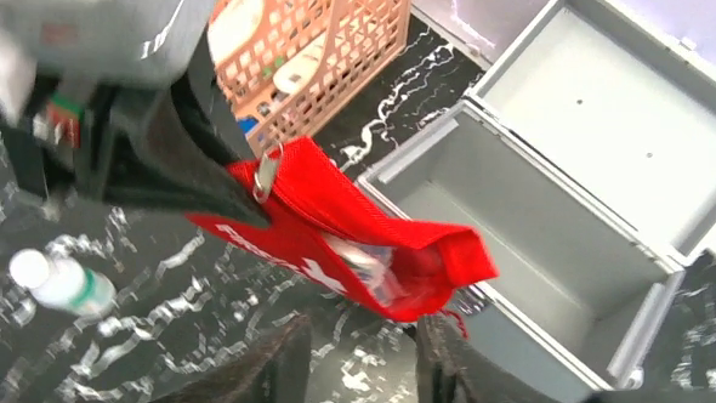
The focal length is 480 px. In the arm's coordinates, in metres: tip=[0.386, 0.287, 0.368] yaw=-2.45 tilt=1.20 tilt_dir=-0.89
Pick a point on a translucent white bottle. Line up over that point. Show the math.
Translucent white bottle: pixel (63, 285)
Going straight down, the gripper lands at: (368, 393)
Error right in the image: about -0.271 m
Error up in the image: about 0.090 m
Image right, in the arm's axes = (cos(yaw), sin(yaw)) = (cos(-2.45), sin(-2.45)) = (-0.770, -0.638)
Image up, in the arm's axes = (-sin(yaw), cos(yaw)) = (0.638, -0.770)
Move = error right * image right + error up * image up = -0.271 * (-0.770, -0.638) + 0.090 * (0.638, -0.770) = (0.266, 0.104) m
New position = tip + move = (0.386, 0.287) + (0.266, 0.104) = (0.652, 0.391) m
Length of the move = sqrt(0.266^2 + 0.104^2) = 0.286 m
Lined up before the move (within 0.02 m)? 0.286 >= 0.02, so no
